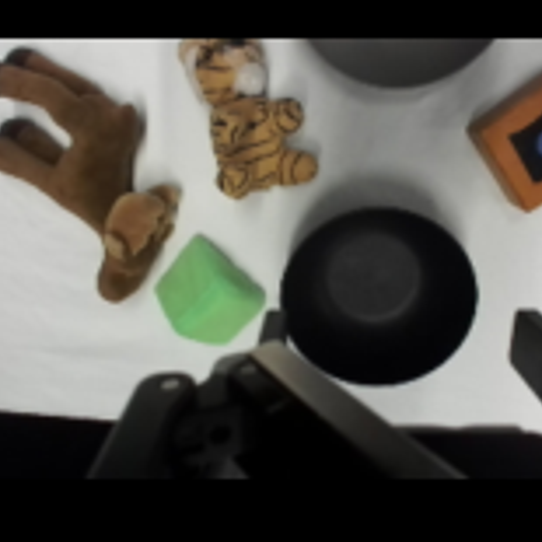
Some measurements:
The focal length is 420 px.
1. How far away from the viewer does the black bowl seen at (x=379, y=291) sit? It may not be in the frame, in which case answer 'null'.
0.435 meters
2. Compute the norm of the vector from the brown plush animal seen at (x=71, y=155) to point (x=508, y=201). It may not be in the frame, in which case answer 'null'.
0.401 meters
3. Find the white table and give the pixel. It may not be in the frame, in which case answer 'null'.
(x=29, y=323)
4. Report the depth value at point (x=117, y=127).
0.380 meters
